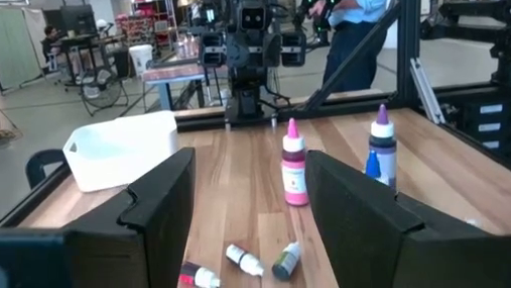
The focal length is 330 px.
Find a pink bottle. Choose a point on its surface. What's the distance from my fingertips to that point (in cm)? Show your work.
Where the fingertips would meet: pixel (257, 166), depth ≈ 11.0 cm
Pink bottle: pixel (292, 162), depth ≈ 43.2 cm
Forward = object depth − fingertip depth = 43.2 − 11.0 = 32.2 cm
Right of the fingertips ≈ 7.7 cm
Down from the fingertips ≈ 5.1 cm
Distance = √(forward² + right² + down²) = √(32.2² + 7.7² + 5.1²) = 33.5 cm
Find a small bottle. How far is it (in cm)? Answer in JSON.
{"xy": [246, 261], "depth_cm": 34.5}
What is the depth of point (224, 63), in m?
0.603
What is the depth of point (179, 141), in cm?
74.5
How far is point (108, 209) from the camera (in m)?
0.064
